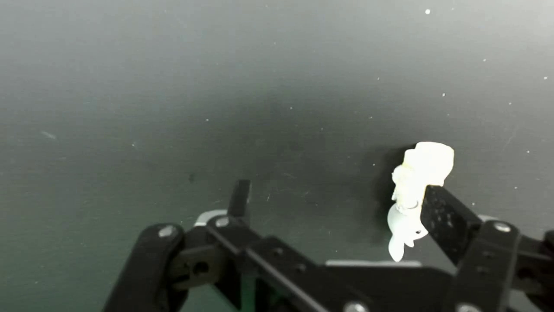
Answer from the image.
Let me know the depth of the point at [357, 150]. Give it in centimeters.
Close to 25.4 centimeters.

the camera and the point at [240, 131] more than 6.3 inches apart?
yes

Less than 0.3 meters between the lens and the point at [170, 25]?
yes

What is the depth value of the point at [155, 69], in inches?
9.2 inches from the camera.

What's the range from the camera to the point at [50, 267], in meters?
It's 0.312 meters away.

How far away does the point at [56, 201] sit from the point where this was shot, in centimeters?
I'd say 28.2 centimeters.

